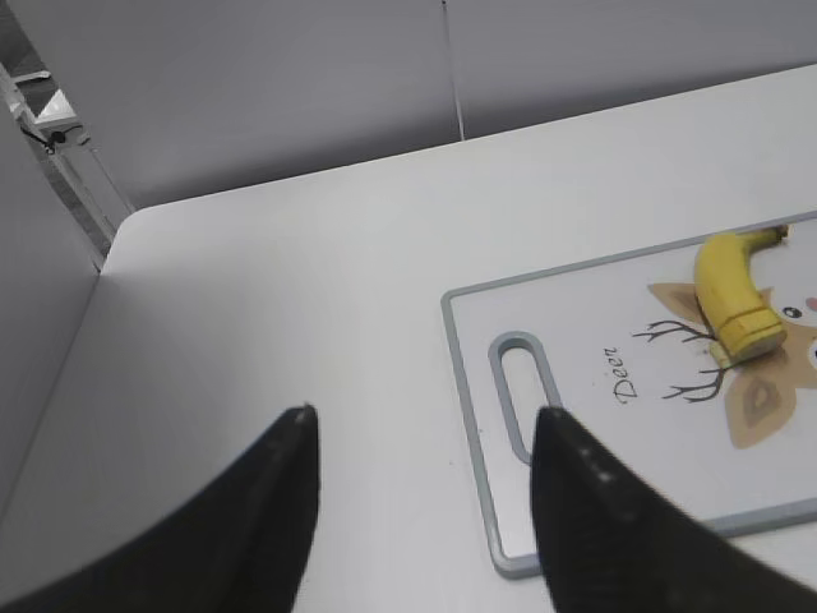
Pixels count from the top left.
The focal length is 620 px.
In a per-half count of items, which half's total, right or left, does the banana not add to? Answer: left
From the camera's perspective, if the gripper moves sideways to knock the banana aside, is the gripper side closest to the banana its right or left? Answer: right
